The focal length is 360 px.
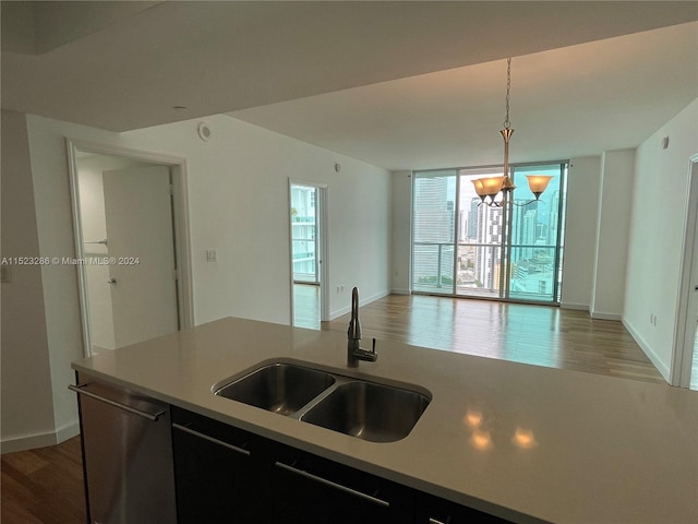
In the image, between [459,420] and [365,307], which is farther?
[365,307]

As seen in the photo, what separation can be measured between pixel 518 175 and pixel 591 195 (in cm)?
125

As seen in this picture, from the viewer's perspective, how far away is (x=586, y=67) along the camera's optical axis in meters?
2.55

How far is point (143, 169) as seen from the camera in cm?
327

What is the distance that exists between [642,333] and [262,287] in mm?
4687

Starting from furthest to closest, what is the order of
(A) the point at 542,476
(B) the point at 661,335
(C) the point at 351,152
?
(C) the point at 351,152, (B) the point at 661,335, (A) the point at 542,476

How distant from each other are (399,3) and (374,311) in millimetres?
5382

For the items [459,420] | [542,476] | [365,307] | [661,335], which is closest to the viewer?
[542,476]

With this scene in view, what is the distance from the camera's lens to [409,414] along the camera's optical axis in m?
1.36

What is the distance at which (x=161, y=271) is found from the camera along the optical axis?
3.27 m

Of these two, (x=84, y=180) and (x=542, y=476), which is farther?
(x=84, y=180)

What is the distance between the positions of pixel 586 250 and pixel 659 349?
9.04ft

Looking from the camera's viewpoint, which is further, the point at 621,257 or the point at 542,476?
the point at 621,257

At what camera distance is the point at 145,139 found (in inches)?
114

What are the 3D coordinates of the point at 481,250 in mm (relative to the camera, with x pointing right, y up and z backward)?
(2658, 230, -7152)

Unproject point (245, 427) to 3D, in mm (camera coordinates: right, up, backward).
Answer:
(-318, -510, -1102)

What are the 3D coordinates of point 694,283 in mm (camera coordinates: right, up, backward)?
(3072, -189, -3174)

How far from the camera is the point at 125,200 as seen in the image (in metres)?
3.36

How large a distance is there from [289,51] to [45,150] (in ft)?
6.44

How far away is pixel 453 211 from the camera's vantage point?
7340mm

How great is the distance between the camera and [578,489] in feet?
2.63

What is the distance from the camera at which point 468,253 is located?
7.29 m

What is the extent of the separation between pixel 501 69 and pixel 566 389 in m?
2.24
